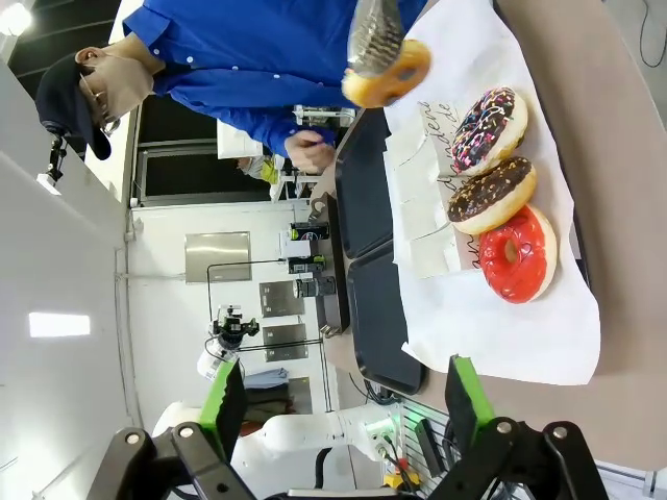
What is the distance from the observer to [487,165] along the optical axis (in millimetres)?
301

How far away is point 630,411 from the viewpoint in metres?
0.222

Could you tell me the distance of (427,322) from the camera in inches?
19.79

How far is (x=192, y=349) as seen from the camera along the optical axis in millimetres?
3277

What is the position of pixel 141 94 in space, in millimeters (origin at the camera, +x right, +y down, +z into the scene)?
(-392, -331, 648)

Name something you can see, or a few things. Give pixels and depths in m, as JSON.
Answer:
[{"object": "red-glazed donut", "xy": [518, 254], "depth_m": 0.306}, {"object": "sprinkled chocolate donut", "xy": [490, 127], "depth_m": 0.293}]

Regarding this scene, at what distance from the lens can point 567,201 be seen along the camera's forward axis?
26.5 centimetres

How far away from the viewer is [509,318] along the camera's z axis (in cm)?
35.0

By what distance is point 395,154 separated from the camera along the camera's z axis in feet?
1.733

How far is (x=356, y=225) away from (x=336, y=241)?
0.537 feet

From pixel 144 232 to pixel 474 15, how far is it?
12.111 feet

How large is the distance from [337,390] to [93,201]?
2.790 metres

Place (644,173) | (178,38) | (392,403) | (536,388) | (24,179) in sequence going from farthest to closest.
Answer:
(24,179) → (392,403) → (178,38) → (536,388) → (644,173)

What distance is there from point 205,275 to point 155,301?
0.556 m

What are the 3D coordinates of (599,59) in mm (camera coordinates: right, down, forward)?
(222, -165, 227)

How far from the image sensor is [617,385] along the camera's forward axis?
0.238 metres

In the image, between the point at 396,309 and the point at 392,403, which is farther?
the point at 392,403

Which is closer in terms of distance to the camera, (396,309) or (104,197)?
(396,309)
